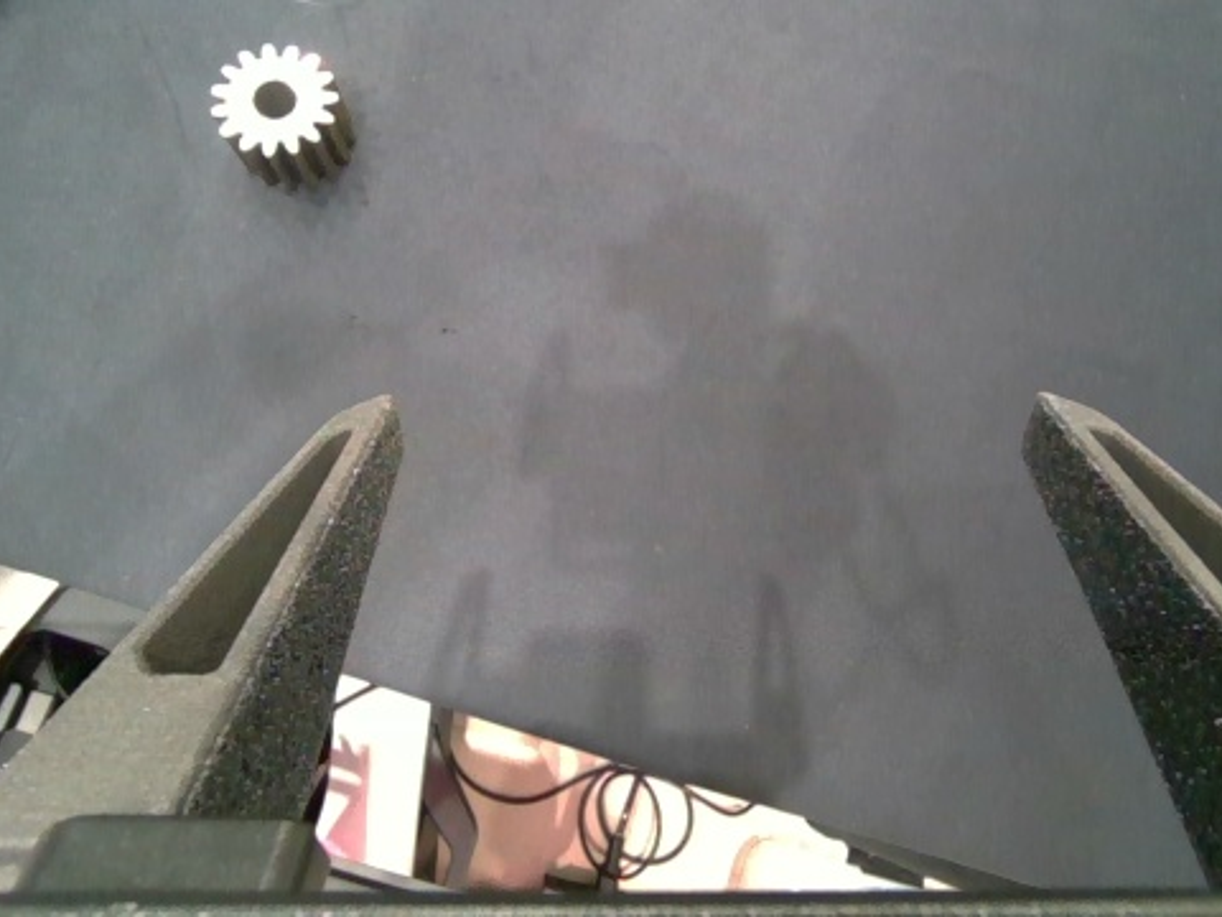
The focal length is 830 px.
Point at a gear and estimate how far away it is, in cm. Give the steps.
Pixel: (283, 113)
Edges: (228, 140), (340, 91)
Apparent size = √((340 - 228)² + (140 - 91)²) = 122 px
Real size ≈ 4.1 cm
Distance from the camera = focal length · real size / apparent size = 830 · 4.1 / 122 = 27.9 cm
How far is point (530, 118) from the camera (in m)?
0.313
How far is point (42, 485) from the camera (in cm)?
27.7
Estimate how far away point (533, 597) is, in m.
0.285
